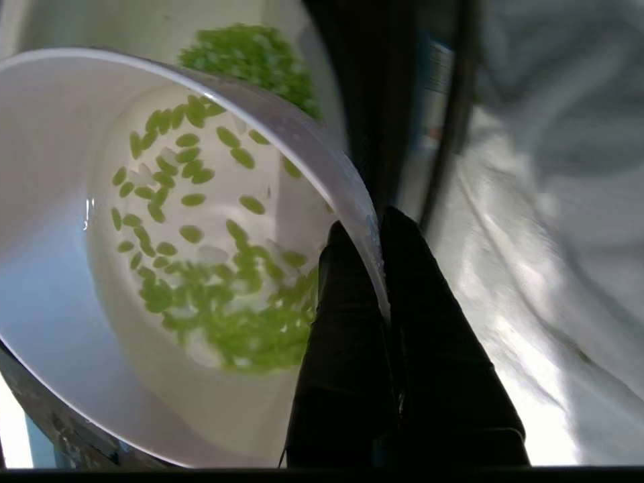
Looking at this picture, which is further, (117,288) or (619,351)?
(619,351)

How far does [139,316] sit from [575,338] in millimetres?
249

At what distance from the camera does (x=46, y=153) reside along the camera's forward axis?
0.159 meters

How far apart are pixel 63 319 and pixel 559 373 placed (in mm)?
282

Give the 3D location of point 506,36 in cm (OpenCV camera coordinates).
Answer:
(10.2, -11.3, 23.3)

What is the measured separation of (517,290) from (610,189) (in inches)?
3.21

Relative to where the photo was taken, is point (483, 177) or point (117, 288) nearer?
point (117, 288)

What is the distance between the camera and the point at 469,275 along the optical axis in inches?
11.30

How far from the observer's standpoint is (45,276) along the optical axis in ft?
0.591

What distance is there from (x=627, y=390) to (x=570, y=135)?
0.161 m

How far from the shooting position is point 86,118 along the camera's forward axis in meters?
0.153

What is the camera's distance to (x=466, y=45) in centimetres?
24.3

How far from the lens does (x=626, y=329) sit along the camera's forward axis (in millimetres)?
245

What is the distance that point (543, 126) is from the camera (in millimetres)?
237

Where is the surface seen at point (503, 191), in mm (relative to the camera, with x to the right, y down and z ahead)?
(111, -31, 259)

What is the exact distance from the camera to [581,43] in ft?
0.709

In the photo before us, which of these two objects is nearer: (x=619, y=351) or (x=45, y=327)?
(x=45, y=327)

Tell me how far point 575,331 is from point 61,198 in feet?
0.931

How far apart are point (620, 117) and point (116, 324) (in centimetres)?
26.5

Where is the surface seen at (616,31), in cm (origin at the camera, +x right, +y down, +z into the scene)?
(14.7, -10.5, 20.7)

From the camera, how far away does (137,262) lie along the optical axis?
0.606 feet
